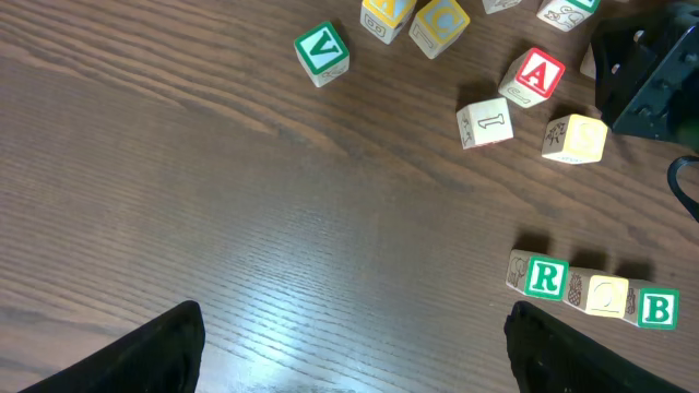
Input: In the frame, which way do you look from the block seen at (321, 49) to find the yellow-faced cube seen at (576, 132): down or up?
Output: down
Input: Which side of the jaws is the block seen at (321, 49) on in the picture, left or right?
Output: left
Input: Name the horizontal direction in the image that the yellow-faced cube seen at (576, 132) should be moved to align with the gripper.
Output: left
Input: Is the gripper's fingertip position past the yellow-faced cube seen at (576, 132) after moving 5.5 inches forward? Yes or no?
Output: No
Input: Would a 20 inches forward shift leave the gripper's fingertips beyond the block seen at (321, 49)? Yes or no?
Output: Yes
